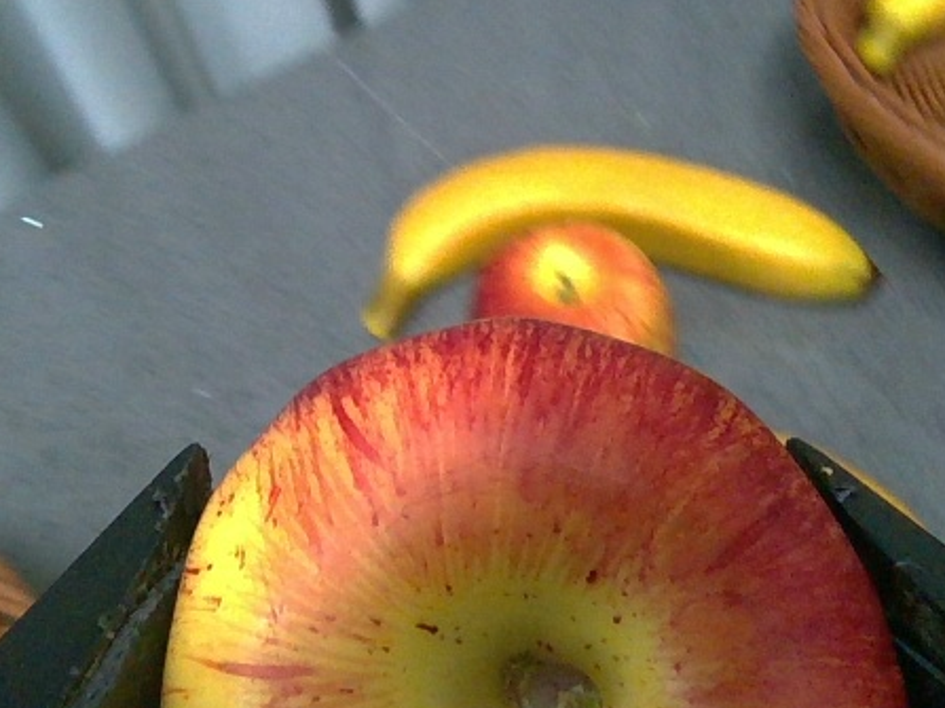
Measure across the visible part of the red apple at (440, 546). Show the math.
Real size ≈ 5.8 cm
Edges: (193, 546), (850, 546)
Apparent size = 850 − 193 = 657 px
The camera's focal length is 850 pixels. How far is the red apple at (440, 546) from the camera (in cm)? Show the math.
Distance from the camera = focal length × real size ÷ apparent size = 850 × 5.8 ÷ 657 = 7.5 cm
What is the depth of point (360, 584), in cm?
7.0
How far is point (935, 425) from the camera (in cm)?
28.6
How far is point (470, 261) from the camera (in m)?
0.36
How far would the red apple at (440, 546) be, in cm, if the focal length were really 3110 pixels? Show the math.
Distance from the camera = focal length × real size ÷ apparent size = 3110 × 5.8 ÷ 657 = 27.5 cm
